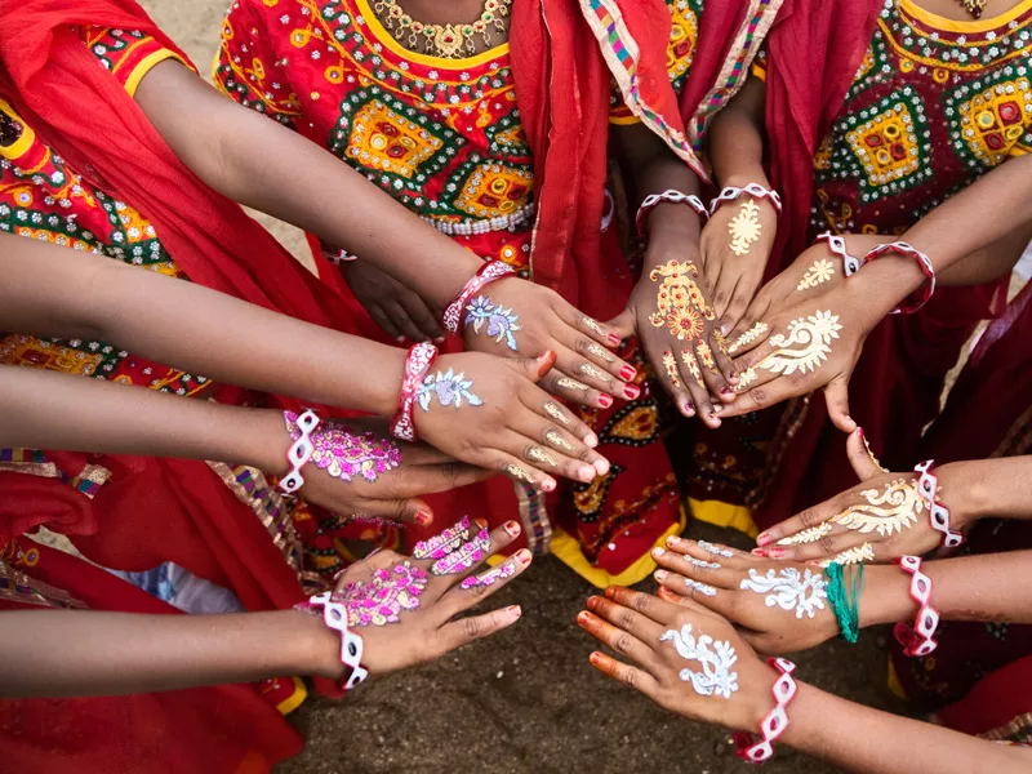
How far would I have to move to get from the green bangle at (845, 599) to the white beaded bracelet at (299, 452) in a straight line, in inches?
Close to 14.2in.

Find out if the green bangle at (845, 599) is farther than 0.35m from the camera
yes

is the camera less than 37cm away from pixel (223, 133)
no

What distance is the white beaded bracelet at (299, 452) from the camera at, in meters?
Estimated at 0.803m.

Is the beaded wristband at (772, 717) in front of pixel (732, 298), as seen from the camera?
yes

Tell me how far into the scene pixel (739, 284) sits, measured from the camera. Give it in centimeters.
Estimated at 89.5cm.

